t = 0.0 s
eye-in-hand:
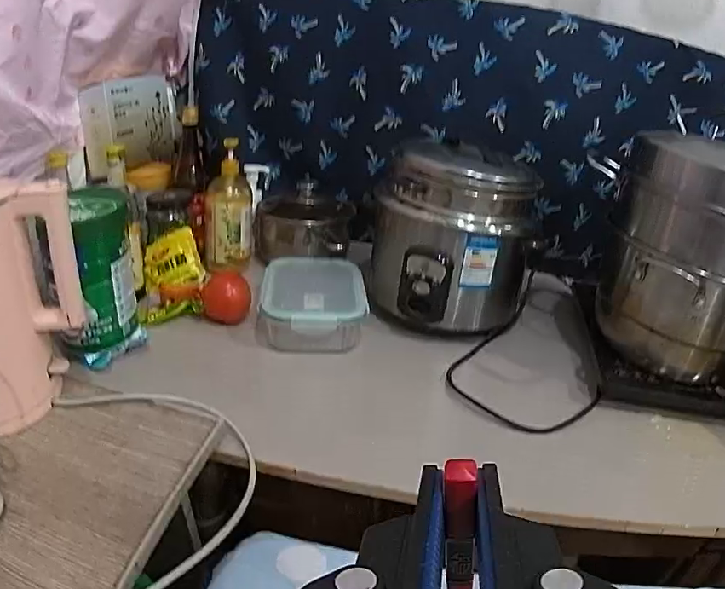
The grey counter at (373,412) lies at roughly 61 cm from the camera.
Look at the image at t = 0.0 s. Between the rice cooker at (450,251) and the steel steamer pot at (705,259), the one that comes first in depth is the steel steamer pot.
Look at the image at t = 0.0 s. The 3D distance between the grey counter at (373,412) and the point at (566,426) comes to 24 cm.
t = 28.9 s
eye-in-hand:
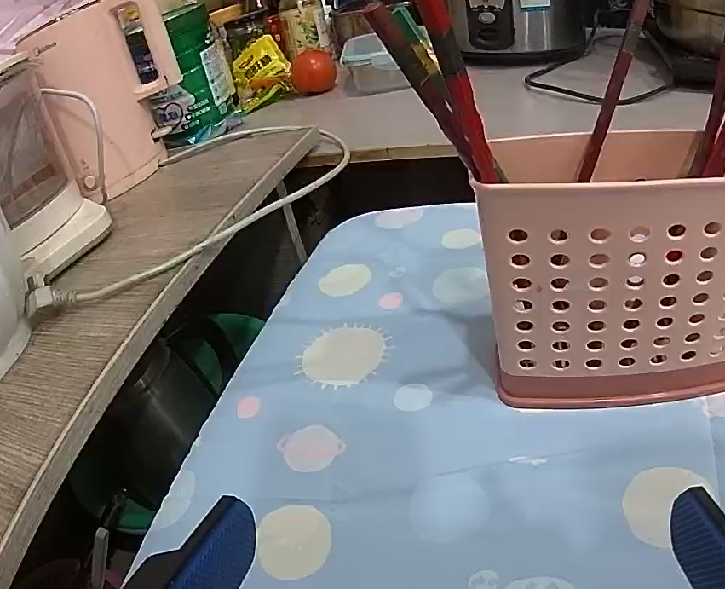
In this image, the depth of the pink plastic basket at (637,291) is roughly 23 cm.
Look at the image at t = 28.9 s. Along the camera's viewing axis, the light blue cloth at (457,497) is 26 cm out.
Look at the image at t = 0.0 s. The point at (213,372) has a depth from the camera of 66 cm.
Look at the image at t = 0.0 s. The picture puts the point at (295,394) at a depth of 63 cm.
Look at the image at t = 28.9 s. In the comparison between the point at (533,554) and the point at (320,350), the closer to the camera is the point at (533,554).
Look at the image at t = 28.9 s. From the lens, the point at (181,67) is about 66 cm away.
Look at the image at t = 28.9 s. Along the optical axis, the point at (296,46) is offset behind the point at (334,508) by 63 cm.
